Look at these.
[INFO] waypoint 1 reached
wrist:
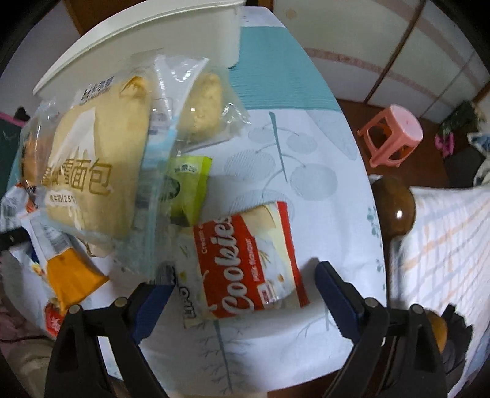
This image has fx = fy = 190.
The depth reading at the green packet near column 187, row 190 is 4.6 in.
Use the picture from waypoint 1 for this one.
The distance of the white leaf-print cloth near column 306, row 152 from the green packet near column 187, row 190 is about 3.6 in.
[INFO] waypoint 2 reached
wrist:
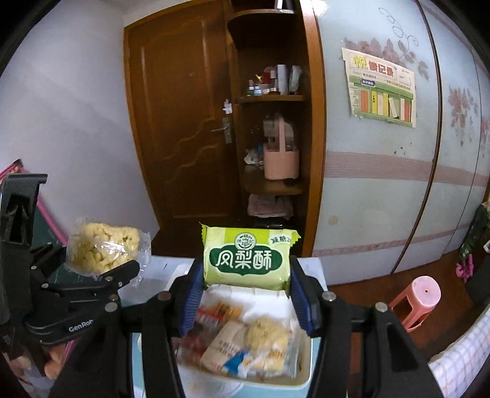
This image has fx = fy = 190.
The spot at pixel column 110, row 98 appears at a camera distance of 35.5 in.
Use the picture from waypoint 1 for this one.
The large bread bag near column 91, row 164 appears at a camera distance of 2.6 in.
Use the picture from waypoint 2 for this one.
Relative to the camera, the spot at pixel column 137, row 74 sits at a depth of 38.9 in.
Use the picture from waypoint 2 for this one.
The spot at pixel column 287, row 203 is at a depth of 45.8 in.
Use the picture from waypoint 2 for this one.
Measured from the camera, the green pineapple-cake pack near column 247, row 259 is 4.0 in away.
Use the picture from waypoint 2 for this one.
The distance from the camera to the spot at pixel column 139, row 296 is 16.9 in.
